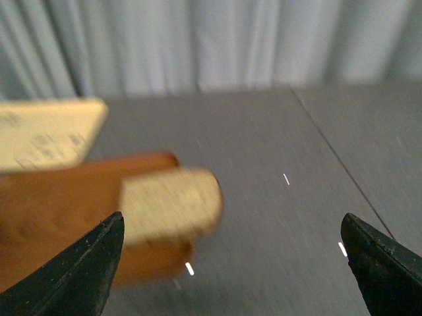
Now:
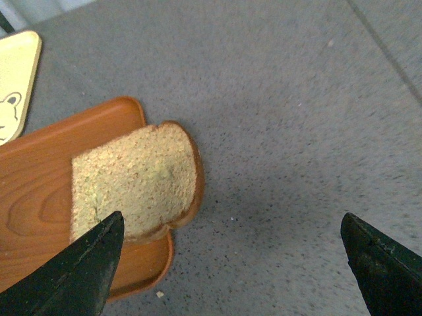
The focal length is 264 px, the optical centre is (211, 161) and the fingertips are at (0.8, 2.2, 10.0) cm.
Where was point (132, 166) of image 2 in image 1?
[174, 192]
